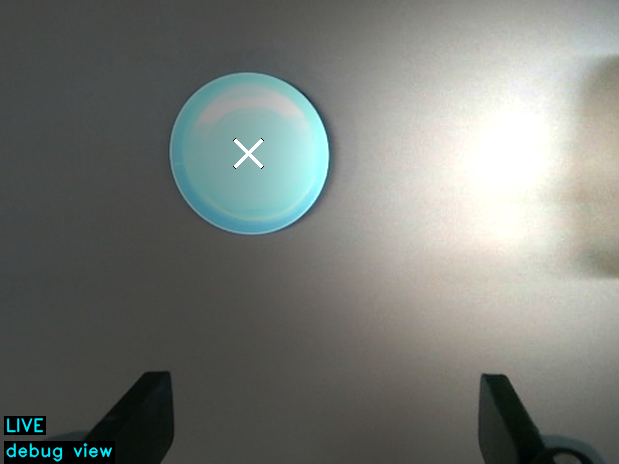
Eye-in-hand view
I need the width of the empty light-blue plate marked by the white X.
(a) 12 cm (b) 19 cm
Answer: (b)
